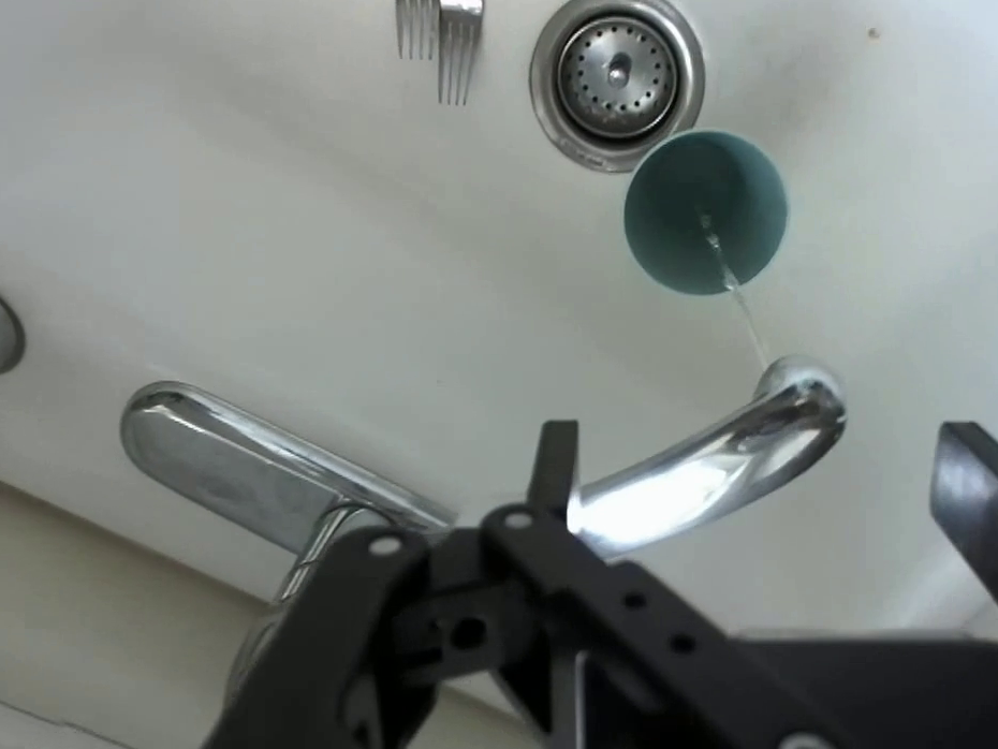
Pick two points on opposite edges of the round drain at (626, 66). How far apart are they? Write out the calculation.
Real span ~ 11.6 cm
Opposite edges: (542, 127), (686, 24)
Span in pixels = sqrt((686 - 542)**2 + (127 - 24)**2) = 177 px
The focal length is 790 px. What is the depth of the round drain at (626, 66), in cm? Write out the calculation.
Depth = focal length * real span / span in pixels = 790 * 11.6 / 177 = 51.8 cm
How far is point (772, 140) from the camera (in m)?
0.54
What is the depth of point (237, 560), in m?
0.44
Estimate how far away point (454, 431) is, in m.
0.55
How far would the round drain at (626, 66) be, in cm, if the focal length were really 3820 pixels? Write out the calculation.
Depth = focal length * real span / span in pixels = 3820 * 11.6 / 177 = 250.4 cm
